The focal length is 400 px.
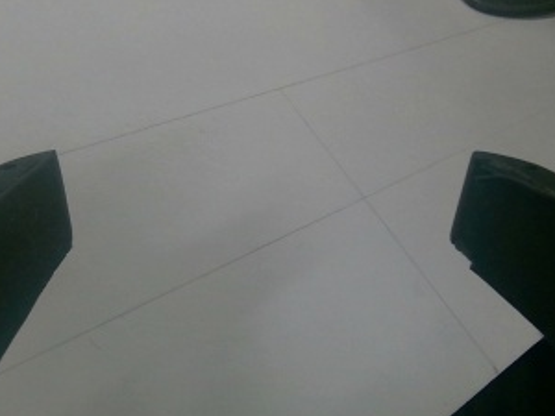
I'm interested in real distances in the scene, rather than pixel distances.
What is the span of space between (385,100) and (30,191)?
259 mm

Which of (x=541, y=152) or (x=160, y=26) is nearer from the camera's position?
(x=160, y=26)

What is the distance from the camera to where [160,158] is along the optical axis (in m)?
0.215

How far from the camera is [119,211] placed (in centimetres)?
19.4

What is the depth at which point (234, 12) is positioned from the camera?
0.297 m

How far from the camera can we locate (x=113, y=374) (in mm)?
158

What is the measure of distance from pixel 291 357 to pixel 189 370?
0.046 meters

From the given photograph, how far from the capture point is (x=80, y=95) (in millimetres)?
222

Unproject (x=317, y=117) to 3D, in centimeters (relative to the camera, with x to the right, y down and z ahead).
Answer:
(2.5, -5.9, 26.3)

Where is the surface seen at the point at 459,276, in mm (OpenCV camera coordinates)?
(98, 37, 229)

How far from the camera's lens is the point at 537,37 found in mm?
380

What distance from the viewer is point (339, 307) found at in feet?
0.658

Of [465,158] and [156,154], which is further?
[465,158]

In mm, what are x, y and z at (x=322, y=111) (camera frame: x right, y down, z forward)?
(29, -63, 267)

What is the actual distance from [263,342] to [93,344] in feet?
0.241

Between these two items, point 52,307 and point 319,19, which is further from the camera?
point 319,19

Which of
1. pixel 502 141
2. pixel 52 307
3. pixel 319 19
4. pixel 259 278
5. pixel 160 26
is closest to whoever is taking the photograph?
pixel 52 307

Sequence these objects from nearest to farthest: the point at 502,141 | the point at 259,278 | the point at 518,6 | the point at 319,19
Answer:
1. the point at 259,278
2. the point at 502,141
3. the point at 319,19
4. the point at 518,6

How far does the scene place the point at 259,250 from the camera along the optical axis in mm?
204

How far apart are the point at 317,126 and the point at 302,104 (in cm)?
2.0

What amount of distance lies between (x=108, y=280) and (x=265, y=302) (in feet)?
0.241

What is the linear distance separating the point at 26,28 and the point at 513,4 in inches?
16.28

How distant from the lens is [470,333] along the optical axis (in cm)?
21.3
